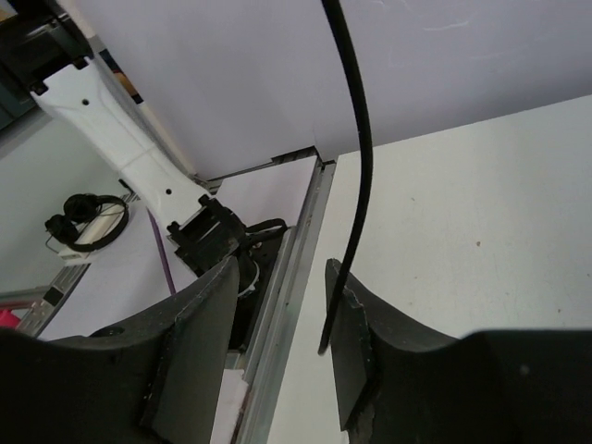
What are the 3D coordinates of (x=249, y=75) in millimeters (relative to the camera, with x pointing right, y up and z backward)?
(-82, 265, -628)

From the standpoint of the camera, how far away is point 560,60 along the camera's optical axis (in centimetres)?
50.5

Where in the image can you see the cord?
(365, 140)

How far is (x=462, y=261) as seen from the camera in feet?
1.306

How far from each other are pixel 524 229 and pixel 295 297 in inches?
10.97

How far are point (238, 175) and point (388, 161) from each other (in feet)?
1.101

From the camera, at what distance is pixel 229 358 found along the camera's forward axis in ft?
1.464

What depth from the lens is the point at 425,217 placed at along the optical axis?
1.533 feet

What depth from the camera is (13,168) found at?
6.655 ft

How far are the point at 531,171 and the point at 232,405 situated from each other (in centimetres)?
45.0

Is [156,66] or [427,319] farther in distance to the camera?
[156,66]

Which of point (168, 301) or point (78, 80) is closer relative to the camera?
point (168, 301)

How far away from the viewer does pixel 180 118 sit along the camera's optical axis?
72.8 cm

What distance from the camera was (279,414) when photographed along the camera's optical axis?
363mm

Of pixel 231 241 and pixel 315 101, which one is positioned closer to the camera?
pixel 231 241

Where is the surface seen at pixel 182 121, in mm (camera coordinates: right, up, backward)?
(-230, 214, -730)

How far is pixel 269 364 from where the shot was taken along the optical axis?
41.6cm

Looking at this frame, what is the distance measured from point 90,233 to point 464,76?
832 millimetres
